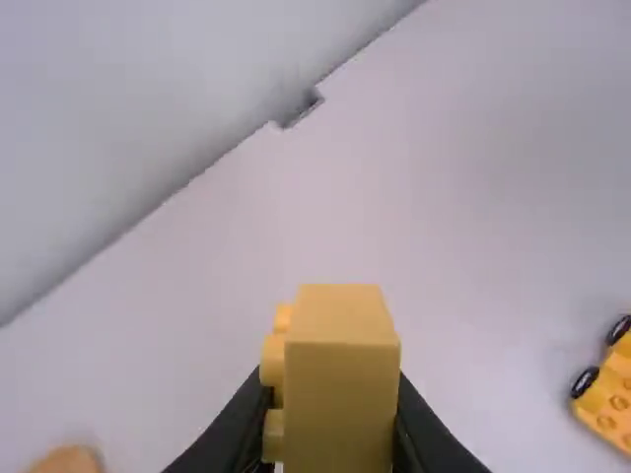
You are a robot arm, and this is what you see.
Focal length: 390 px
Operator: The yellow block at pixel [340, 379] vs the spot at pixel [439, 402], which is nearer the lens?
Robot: yellow block at pixel [340, 379]
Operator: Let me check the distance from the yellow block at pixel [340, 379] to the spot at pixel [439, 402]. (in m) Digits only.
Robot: 0.262
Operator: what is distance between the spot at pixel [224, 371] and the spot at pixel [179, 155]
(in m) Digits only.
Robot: 0.253
